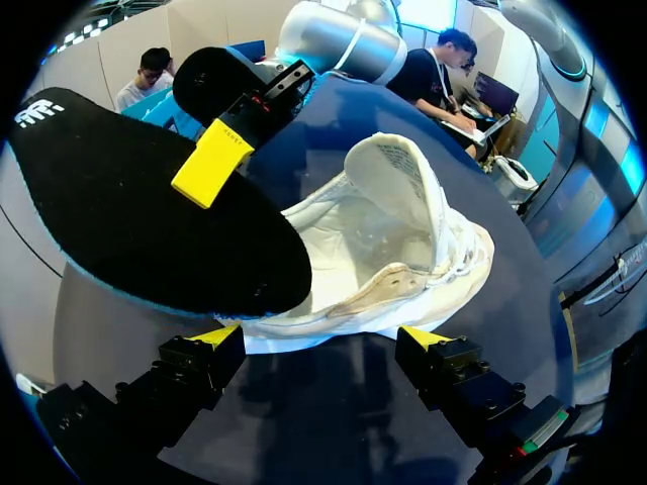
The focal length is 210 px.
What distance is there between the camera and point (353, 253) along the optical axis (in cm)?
19.0

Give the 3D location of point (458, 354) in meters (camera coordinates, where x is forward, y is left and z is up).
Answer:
(0.061, -0.052, -0.040)

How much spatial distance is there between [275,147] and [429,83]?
3.965ft

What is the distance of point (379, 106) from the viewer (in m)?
0.503

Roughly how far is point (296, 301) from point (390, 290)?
0.048m

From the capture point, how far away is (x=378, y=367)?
0.558ft

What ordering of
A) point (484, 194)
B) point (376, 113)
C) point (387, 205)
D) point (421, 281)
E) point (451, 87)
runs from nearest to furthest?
1. point (421, 281)
2. point (387, 205)
3. point (484, 194)
4. point (376, 113)
5. point (451, 87)

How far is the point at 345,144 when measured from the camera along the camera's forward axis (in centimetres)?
36.2

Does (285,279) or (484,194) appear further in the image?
(484,194)

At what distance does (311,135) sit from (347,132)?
0.074 metres

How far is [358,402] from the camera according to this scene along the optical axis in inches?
5.98

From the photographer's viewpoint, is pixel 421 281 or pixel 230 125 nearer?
pixel 230 125

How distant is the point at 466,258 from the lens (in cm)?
13.4

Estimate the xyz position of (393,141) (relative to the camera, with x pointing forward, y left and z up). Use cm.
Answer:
(8.3, -3.2, 4.7)

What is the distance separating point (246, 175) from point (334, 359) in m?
0.285

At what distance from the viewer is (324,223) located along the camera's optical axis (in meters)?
0.165

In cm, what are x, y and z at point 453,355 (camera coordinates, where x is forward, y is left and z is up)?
(6.1, -4.9, -4.0)

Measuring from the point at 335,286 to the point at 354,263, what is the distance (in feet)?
0.090

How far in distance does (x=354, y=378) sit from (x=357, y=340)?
1.47 inches

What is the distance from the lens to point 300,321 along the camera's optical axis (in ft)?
0.366

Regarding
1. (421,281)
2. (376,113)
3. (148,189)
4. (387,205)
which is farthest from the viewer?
(376,113)

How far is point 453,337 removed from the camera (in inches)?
7.13

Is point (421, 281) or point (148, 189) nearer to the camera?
point (148, 189)
